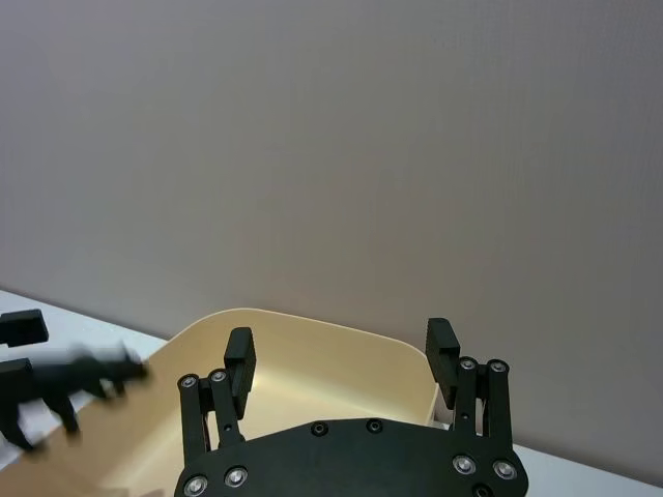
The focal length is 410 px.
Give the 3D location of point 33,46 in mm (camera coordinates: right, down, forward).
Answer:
(-300, -203, 403)

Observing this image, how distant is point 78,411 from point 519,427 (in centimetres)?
35.7

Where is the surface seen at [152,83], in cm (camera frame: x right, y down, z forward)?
(-16.3, -14.9, 36.4)

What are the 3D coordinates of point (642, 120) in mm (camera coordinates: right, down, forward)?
(177, -73, 231)

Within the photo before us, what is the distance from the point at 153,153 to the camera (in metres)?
0.40

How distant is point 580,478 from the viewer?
1.042 feet

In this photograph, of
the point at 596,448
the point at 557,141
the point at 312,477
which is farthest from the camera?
the point at 596,448

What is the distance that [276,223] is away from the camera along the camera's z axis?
368mm

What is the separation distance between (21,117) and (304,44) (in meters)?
0.37

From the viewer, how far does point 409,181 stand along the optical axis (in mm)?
301

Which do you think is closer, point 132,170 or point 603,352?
point 603,352

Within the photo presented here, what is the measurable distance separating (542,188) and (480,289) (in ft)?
0.29

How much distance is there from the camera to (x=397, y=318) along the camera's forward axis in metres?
0.35

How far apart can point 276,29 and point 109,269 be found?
1.206 ft

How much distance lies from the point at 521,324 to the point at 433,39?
213mm

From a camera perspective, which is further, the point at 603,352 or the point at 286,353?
the point at 286,353

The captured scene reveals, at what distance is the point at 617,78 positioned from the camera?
0.23 meters

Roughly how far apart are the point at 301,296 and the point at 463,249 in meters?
0.16

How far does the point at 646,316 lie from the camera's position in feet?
0.88

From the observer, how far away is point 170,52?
0.34 meters

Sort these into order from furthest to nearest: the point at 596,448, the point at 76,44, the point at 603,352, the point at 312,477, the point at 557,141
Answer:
the point at 76,44 > the point at 596,448 > the point at 603,352 > the point at 557,141 > the point at 312,477

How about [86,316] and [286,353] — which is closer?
[286,353]

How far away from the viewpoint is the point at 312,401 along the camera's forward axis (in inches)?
15.58
